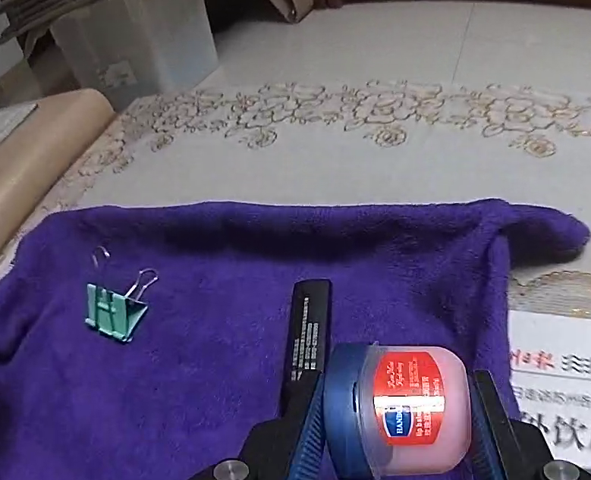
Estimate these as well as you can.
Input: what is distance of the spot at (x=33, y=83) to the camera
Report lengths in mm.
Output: 2785
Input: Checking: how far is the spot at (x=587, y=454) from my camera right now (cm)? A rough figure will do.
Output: 15
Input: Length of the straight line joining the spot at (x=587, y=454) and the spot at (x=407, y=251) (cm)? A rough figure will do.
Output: 13
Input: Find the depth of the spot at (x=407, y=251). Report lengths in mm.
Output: 235
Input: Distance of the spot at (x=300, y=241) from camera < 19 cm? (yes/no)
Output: No.
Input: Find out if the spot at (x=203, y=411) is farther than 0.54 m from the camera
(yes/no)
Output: No.
